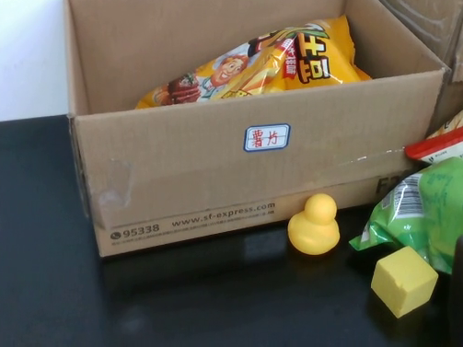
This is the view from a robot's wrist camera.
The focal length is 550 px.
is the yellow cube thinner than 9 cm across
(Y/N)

Y

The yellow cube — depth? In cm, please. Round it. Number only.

45

